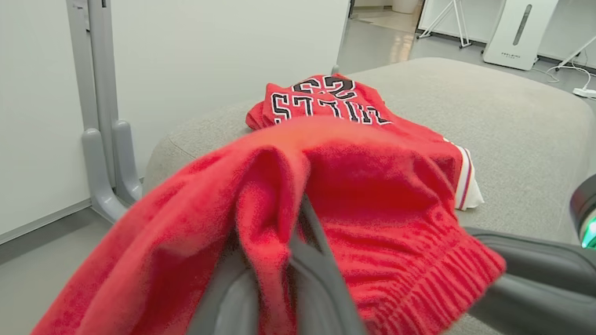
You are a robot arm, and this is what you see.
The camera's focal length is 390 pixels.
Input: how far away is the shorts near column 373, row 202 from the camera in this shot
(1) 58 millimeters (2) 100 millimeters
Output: 2
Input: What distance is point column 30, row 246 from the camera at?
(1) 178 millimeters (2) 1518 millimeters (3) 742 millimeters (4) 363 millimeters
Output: 3
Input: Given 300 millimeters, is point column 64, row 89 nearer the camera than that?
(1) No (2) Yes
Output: 1
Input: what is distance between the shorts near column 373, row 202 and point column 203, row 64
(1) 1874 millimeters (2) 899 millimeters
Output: 2
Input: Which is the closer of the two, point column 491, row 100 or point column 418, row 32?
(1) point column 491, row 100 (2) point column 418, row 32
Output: 1
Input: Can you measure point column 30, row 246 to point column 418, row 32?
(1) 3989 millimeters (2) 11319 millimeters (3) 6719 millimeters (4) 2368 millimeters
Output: 1
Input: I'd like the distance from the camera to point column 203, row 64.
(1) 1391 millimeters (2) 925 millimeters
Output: 2
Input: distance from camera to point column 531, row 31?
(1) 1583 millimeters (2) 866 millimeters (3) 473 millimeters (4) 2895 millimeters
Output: 4
